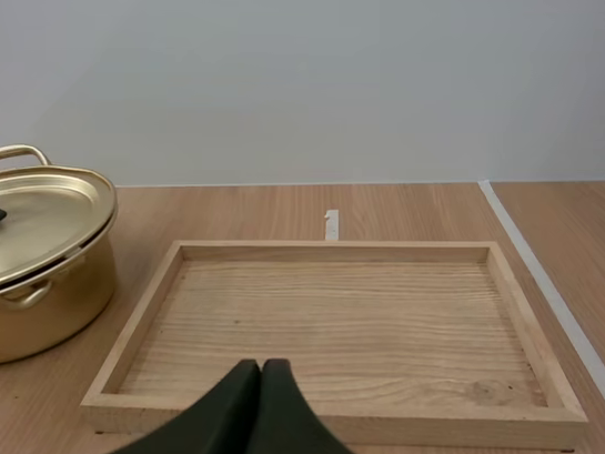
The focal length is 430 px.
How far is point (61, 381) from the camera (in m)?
0.271
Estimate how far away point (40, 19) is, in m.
0.392
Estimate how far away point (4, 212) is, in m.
0.293
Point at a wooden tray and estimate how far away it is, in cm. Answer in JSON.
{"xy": [331, 324], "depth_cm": 29.2}
